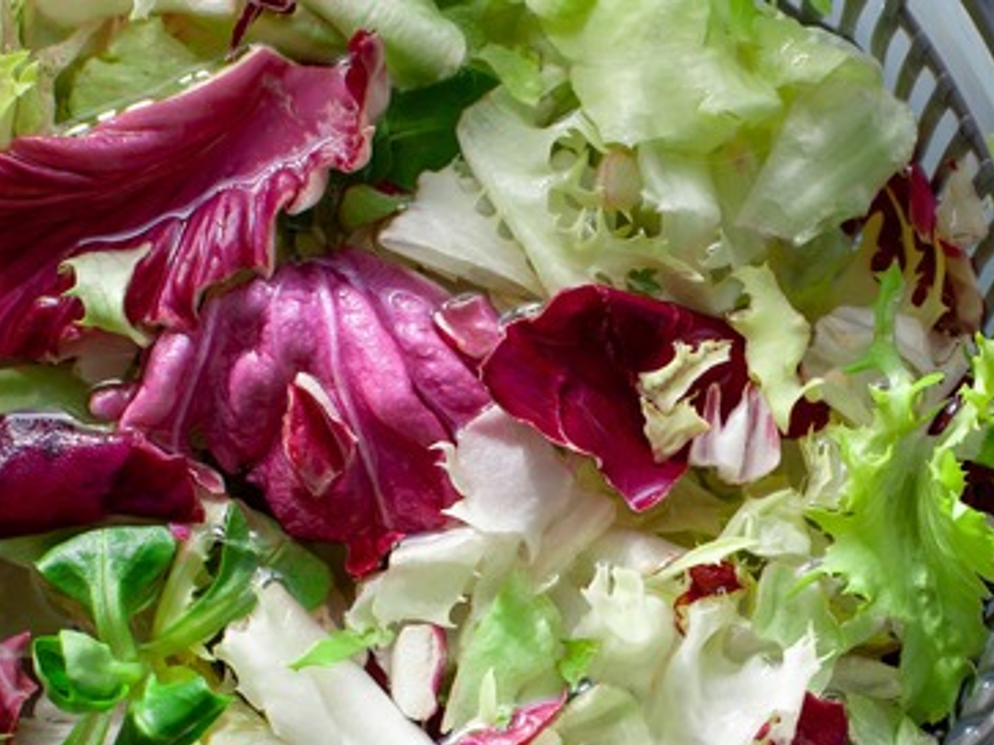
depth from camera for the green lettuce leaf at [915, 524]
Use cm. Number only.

46.3

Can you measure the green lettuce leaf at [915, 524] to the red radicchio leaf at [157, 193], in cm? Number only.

12.4

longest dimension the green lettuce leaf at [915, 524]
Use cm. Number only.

6.3

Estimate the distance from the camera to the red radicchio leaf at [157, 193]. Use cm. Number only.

48.0

